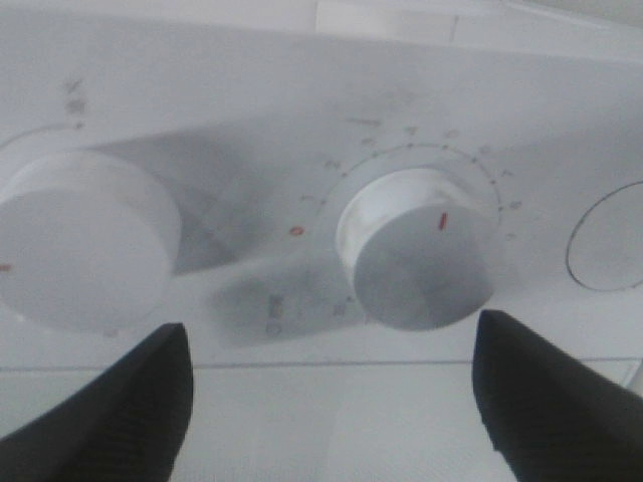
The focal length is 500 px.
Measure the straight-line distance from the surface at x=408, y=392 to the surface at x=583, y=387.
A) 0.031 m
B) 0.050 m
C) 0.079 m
C) 0.079 m

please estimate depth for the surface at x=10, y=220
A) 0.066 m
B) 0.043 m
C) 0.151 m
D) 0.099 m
D) 0.099 m

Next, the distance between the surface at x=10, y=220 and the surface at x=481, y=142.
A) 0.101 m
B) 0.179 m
A) 0.101 m

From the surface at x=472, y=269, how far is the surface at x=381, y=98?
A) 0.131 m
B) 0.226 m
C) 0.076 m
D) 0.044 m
D) 0.044 m

